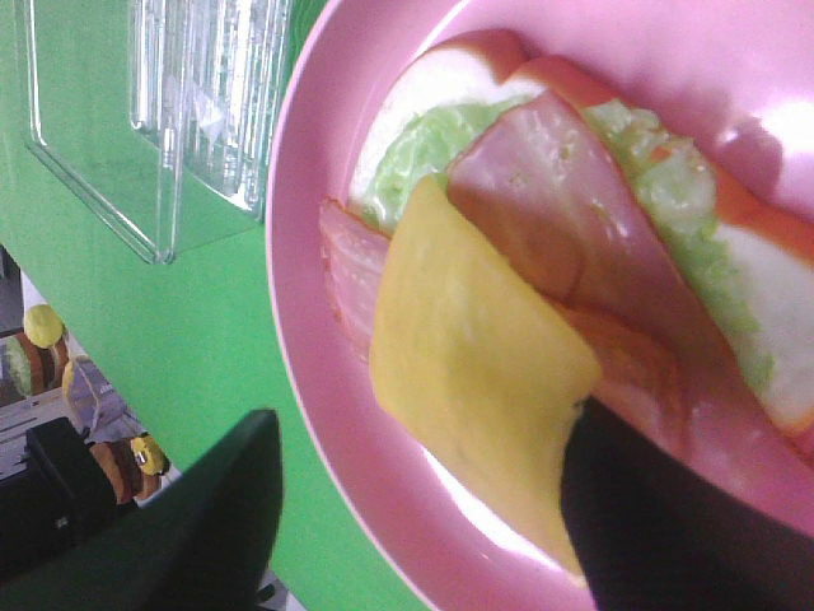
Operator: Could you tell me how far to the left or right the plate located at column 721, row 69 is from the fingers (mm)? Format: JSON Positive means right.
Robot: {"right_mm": 68}
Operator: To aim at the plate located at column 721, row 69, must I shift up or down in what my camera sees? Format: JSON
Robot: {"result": "up"}
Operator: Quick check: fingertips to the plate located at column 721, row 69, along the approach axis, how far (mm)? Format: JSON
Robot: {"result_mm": 41}
